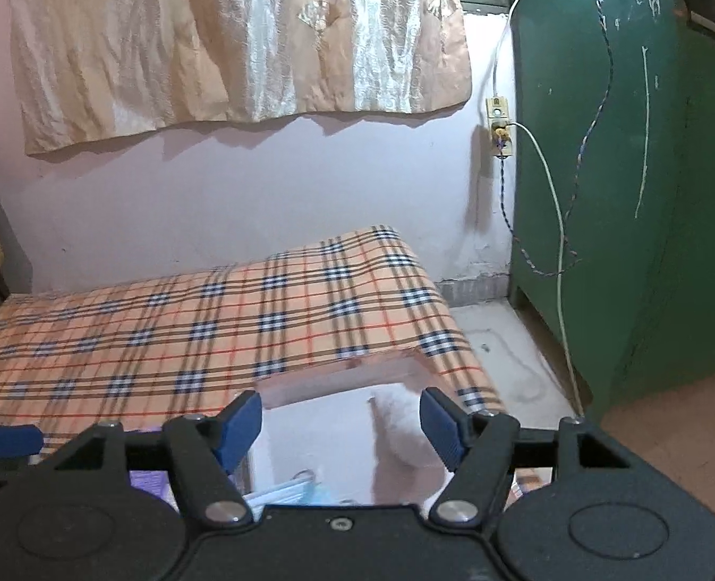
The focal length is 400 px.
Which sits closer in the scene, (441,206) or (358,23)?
(358,23)

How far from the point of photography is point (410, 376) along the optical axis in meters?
0.39

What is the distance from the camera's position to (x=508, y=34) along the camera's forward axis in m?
0.87

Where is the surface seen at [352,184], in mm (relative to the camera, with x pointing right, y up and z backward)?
(-11, 293, -1062)

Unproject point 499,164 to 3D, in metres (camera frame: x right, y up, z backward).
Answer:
(0.419, 0.370, -1.071)

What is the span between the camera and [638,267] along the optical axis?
58.7cm

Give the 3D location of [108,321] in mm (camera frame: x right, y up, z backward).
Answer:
(-396, -47, -540)

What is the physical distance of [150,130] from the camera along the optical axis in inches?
35.50

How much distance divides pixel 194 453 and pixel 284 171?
102.9 centimetres

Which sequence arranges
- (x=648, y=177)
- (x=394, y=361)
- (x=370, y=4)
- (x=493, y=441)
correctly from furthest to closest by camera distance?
(x=370, y=4) > (x=648, y=177) > (x=394, y=361) > (x=493, y=441)

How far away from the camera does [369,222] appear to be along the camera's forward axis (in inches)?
44.19

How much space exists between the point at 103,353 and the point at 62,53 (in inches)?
34.61

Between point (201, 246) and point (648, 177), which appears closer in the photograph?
point (648, 177)

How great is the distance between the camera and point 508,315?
120.0cm

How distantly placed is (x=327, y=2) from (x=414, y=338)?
0.87 m

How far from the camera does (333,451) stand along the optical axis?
329mm

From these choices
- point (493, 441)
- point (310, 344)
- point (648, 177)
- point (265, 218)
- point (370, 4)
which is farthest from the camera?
point (265, 218)

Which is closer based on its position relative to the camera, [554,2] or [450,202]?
[554,2]

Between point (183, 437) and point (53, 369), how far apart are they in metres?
0.55

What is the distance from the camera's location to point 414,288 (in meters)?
0.55

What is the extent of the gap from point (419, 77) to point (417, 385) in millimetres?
848

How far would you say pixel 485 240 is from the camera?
1.19m

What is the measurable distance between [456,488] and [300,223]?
3.539ft
